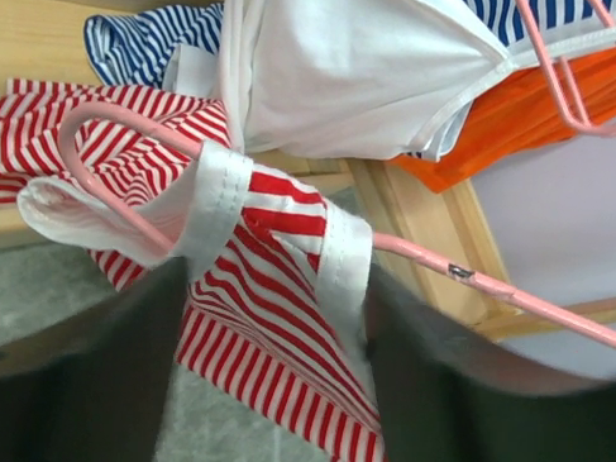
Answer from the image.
pixel (146, 14) depth estimate	19 inches.
pixel (258, 27) or pixel (194, 238) in front	Pixel (194, 238).
pixel (382, 319) depth estimate	4 inches.
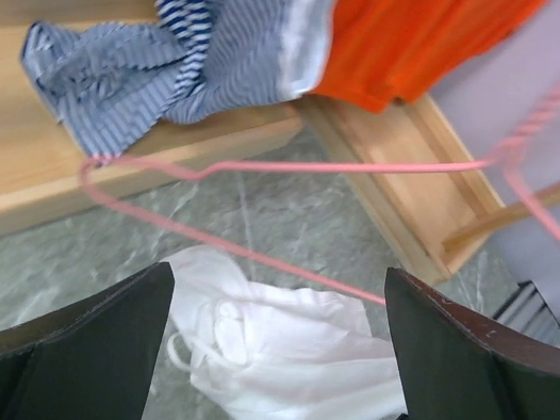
pixel (144, 91) depth estimate	17 inches.
pixel (323, 195) or pixel (264, 387) in front	Pixel (264, 387).
pixel (273, 251) depth estimate	20 inches.
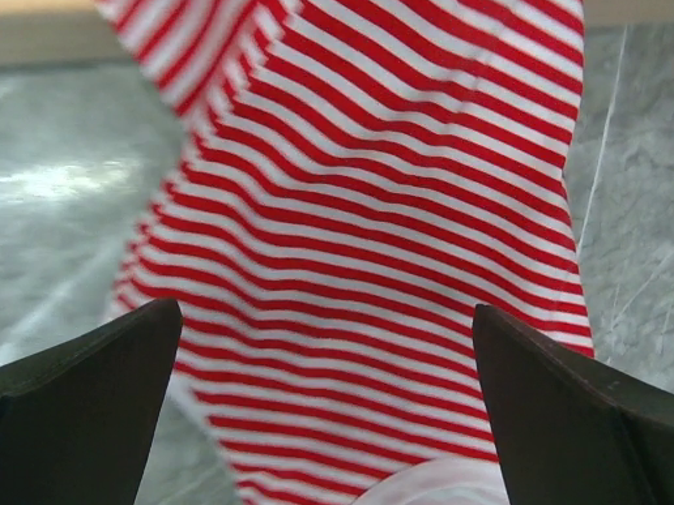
pixel (210, 394) depth estimate	8 inches.
pixel (417, 127) or pixel (259, 3) in front	Pixel (259, 3).
pixel (154, 286) depth estimate	7 inches.
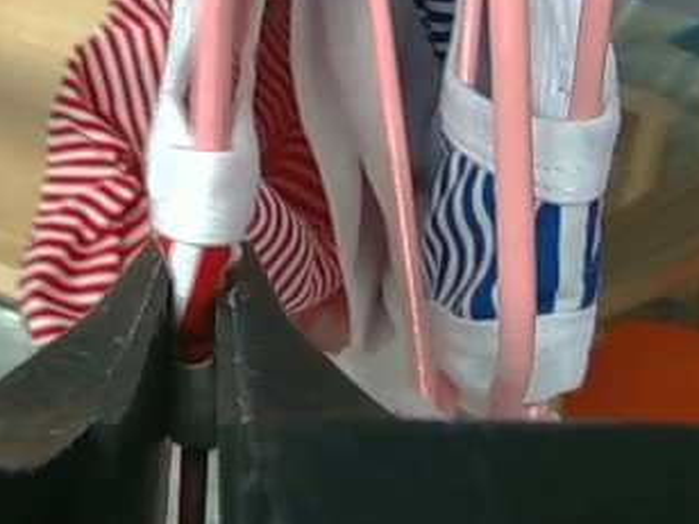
pixel (259, 411) depth estimate	3 inches.
pixel (618, 21) or pixel (595, 482) in front	Pixel (595, 482).
pixel (110, 466) depth estimate	3 inches.
